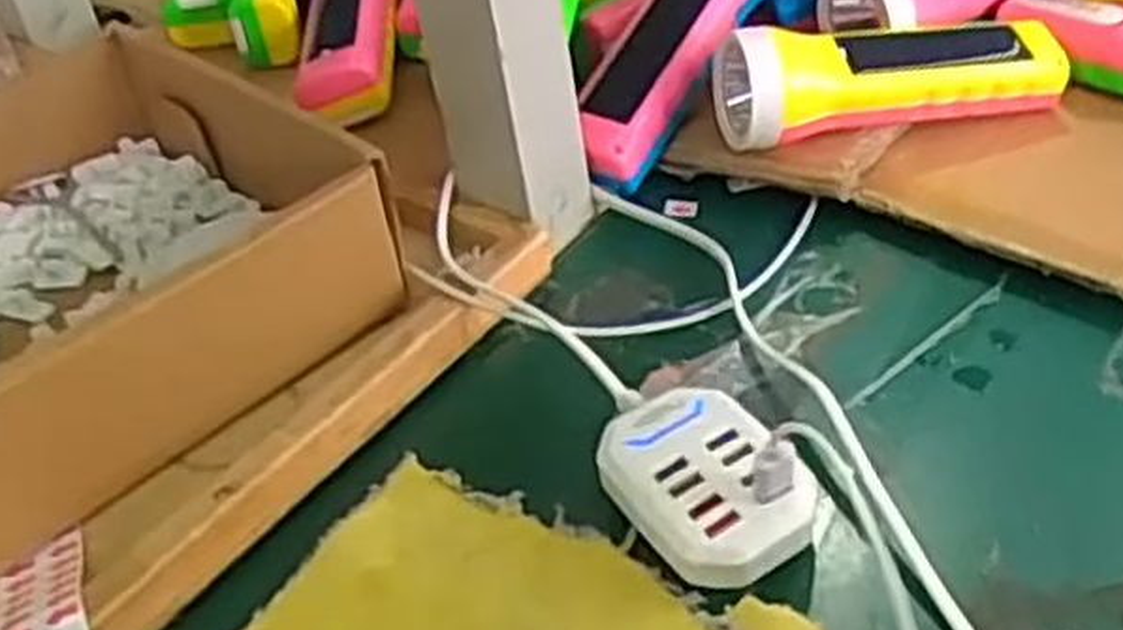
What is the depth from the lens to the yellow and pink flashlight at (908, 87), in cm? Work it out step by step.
Edge pixels: (711, 96), (1069, 60)
True size across the line of sight ≈ 16.5 cm
Size in the image = sqrt((1069 - 711)^2 + (96 - 60)^2) = 360 px
Focal length ≈ 1260 px
Depth = focal length * true size / size in the image = 1260 * 16.5 / 360 = 57.8 cm
